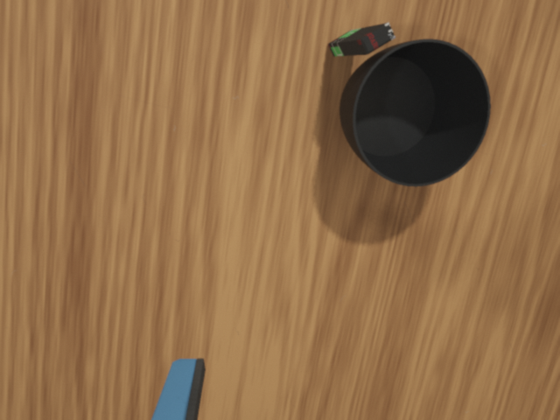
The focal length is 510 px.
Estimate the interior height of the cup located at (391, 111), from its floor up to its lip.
approx. 40 millimeters

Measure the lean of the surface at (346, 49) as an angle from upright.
approx. 0°

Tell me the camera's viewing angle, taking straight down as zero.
approx. 19°

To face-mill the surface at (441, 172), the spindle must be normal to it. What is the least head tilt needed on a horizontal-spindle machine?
approx. 3°

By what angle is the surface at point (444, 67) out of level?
approx. 81°

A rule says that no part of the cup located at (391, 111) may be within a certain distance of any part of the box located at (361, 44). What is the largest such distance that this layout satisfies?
approx. 4 millimeters

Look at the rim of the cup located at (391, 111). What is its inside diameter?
approx. 61 millimeters

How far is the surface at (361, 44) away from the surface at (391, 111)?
approx. 63 millimeters

